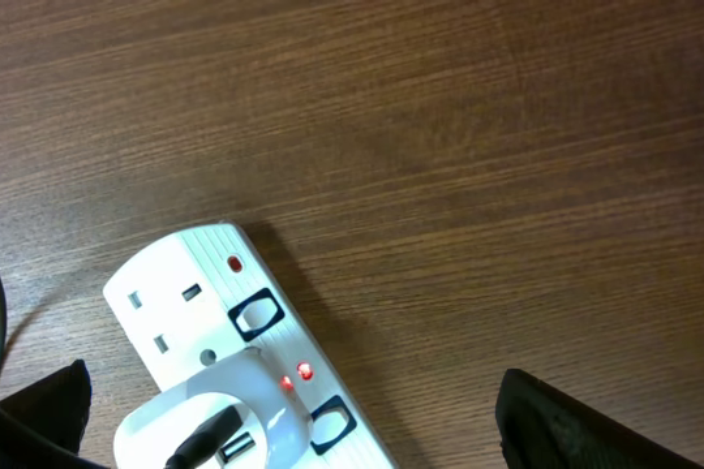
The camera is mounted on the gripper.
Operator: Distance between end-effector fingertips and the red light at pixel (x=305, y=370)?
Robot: Looks like 0.084 meters.
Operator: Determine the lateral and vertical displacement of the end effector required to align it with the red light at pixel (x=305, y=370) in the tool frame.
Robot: You'd move 0.004 meters to the right and 0.054 meters down.
